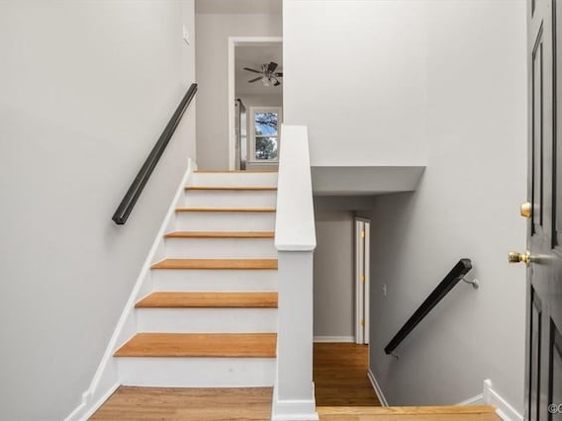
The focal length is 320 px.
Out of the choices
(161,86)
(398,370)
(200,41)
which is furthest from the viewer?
(200,41)

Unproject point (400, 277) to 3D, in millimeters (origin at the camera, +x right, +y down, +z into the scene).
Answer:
(1107, 618, 2933)

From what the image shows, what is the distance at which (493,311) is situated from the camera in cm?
153

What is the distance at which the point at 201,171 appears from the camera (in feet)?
10.4

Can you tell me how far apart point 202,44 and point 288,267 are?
155 inches

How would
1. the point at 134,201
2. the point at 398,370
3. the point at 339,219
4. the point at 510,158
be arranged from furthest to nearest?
the point at 339,219 > the point at 398,370 > the point at 134,201 > the point at 510,158

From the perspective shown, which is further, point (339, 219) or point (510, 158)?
point (339, 219)

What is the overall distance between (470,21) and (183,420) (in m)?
2.47

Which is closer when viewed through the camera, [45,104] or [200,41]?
[45,104]

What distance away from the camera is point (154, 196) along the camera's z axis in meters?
2.25

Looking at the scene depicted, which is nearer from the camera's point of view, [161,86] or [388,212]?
[161,86]

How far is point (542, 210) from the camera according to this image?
785 millimetres

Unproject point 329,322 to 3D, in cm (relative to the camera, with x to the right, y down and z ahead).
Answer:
(87, 198, 563)

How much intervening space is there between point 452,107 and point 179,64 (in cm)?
225

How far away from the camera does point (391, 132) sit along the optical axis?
254 centimetres

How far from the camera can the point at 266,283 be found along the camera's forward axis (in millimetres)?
2050

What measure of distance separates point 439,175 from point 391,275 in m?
1.37

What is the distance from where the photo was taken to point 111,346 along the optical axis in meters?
1.64

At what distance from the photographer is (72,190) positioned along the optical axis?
1.39 m

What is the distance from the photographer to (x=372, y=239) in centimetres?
418

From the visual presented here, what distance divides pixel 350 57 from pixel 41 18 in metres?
2.05

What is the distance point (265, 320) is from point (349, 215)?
4.01m

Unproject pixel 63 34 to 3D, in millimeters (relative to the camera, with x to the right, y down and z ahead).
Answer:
(-874, -713, 1336)
